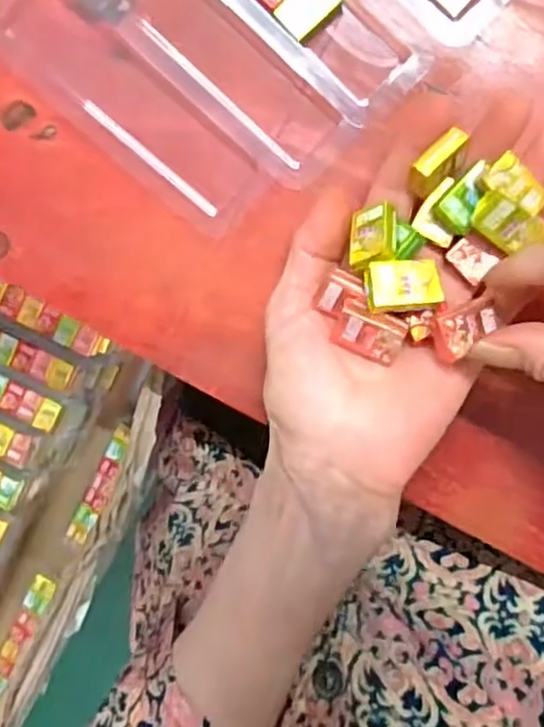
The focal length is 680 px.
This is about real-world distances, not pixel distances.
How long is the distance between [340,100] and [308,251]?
0.227 feet

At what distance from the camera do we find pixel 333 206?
9.98 inches

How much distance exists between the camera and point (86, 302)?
298mm

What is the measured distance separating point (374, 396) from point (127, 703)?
0.563ft

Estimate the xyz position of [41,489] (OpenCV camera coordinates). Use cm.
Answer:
(-21.6, 11.6, 68.3)

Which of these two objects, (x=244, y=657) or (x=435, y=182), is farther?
(x=244, y=657)

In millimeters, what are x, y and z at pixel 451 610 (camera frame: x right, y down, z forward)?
(88, 119, 342)

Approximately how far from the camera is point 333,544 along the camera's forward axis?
0.847 ft

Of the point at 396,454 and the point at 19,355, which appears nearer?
the point at 396,454

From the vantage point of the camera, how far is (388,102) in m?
0.27

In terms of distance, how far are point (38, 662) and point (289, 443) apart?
0.24 metres

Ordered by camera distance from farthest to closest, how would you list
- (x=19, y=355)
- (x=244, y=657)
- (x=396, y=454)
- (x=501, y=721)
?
(x=19, y=355) > (x=501, y=721) > (x=244, y=657) > (x=396, y=454)

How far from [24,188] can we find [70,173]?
21mm

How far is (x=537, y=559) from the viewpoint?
301mm

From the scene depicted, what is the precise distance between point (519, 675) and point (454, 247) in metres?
0.20

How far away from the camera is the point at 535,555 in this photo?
0.987ft

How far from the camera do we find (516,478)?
11.69 inches

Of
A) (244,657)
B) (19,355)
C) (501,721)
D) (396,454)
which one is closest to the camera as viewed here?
(396,454)

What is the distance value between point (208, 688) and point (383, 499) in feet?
0.34

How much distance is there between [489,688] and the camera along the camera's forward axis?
1.038 ft

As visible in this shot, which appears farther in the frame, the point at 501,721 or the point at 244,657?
the point at 501,721

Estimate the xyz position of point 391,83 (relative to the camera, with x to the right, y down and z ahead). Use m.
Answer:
(0.049, -0.115, 0.265)

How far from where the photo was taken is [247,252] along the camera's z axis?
292 millimetres
